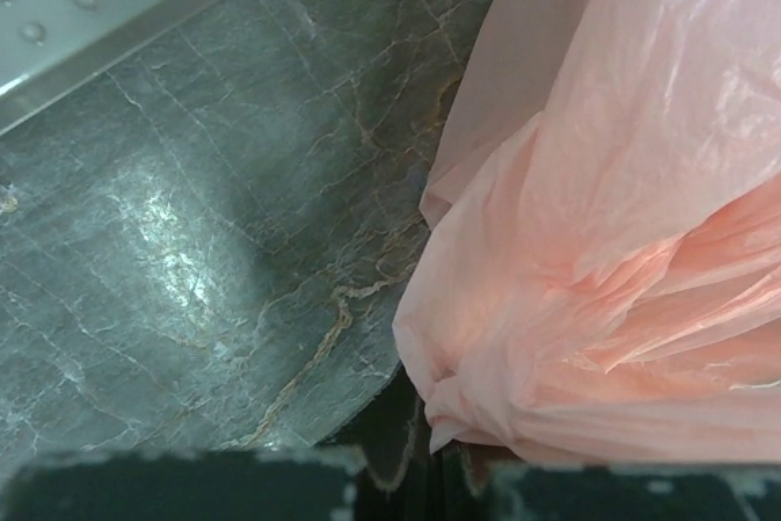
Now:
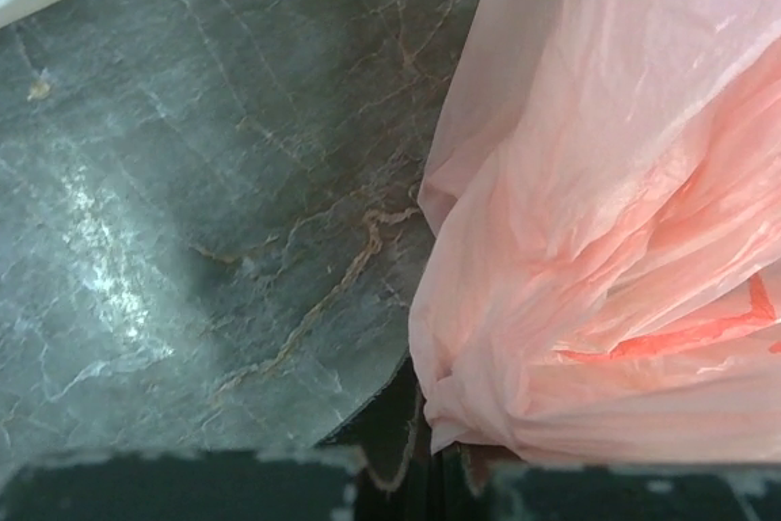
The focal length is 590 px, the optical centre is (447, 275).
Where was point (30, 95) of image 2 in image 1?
[0, 209]
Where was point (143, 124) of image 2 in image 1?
[107, 225]
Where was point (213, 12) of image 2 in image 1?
[166, 112]
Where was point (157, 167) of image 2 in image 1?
[125, 264]
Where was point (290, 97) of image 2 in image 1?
[249, 185]
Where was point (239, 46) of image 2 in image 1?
[194, 142]
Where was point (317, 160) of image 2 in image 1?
[281, 243]
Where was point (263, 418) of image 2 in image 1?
hidden
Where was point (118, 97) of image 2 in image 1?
[82, 202]
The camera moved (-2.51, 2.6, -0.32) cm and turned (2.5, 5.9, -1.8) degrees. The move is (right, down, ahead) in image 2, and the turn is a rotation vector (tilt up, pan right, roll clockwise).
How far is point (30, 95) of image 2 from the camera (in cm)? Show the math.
Same point in image 1: (0, 209)
Lens distortion: small
Without the rotation = (0, 209) rotated by (-2.5, -5.9, 1.8) degrees = (-99, 214)
Disparity in x = -99 - 30 = -129 px
Pixels from centre = -99 - 447 = -546 px
Depth = (focal length * move right - pixels from centre * move ahead) / disparity = (590 * (-2.51) - (-546) * (-0.32)) / (-129) = (-1480.9 - 174.72) / (-129) = -1655.62 / (-129) = 12.8 cm
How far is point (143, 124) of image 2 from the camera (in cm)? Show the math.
Same point in image 1: (107, 225)
Lens distortion: small
Without the rotation = (107, 225) rotated by (-2.5, -5.9, 1.8) degrees = (23, 236)
Disparity in x = 23 - 143 = -120 px
Pixels from centre = 23 - 447 = -424 px
Depth = (focal length * move right - pixels from centre * move ahead) / disparity = (590 * (-2.51) - (-424) * (-0.32)) / (-120) = (-1480.9 - 135.68) / (-120) = -1616.58 / (-120) = 13.5 cm
